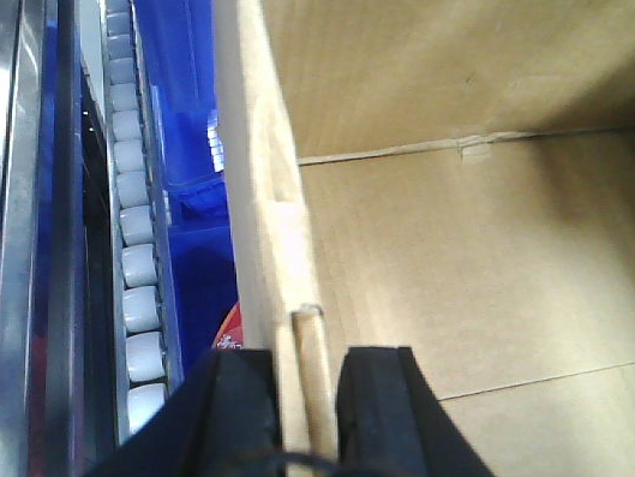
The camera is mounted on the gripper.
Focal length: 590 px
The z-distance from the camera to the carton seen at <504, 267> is 13.3in.
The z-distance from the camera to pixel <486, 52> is 11.8in.
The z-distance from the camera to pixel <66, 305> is 16.5in.
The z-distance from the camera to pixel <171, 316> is 17.1in.
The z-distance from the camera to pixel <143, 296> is 16.9in.
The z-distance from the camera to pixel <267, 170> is 4.3in.
